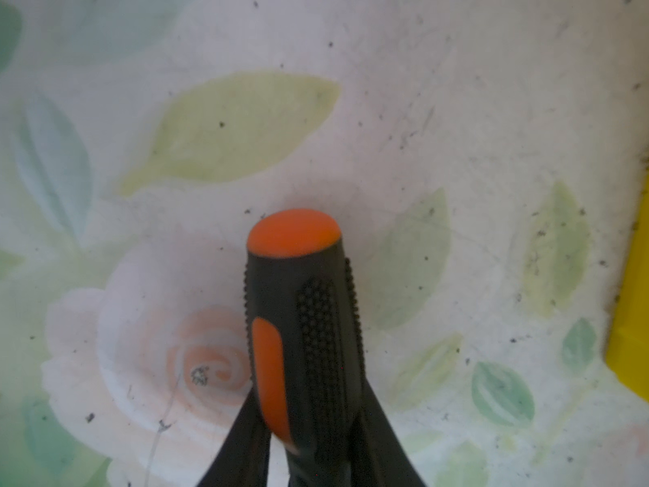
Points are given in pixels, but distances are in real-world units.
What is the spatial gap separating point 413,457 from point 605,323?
0.087 metres

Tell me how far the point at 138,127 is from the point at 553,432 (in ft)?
0.603

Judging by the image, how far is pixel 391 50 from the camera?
0.077 meters

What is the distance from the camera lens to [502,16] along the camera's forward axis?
0.078 m

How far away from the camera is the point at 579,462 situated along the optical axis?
0.124 metres

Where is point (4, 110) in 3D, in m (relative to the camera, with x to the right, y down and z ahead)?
(-0.088, -0.034, 0.070)

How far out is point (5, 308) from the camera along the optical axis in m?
0.082

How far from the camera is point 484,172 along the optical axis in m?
0.088

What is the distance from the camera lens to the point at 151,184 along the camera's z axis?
0.078 meters

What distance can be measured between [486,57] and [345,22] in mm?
42

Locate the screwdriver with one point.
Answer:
(304, 329)

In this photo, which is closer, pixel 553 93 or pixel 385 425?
pixel 385 425

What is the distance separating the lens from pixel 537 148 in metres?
0.088

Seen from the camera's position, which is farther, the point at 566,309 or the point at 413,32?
the point at 566,309

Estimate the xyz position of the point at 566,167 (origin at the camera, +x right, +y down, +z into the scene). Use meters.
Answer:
(0.077, -0.023, 0.091)

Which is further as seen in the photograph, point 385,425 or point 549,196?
point 549,196

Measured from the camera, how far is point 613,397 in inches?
4.60

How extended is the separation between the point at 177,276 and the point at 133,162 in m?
0.034
